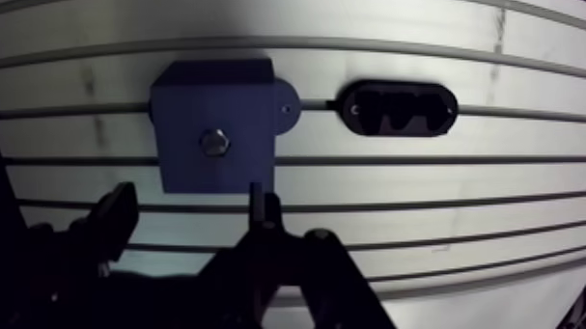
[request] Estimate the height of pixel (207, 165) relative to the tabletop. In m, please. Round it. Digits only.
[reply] 0.07
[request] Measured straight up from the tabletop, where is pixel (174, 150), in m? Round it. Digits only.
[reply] 0.07
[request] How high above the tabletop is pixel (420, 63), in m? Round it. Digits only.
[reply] 0.00
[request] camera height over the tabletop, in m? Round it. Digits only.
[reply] 0.27
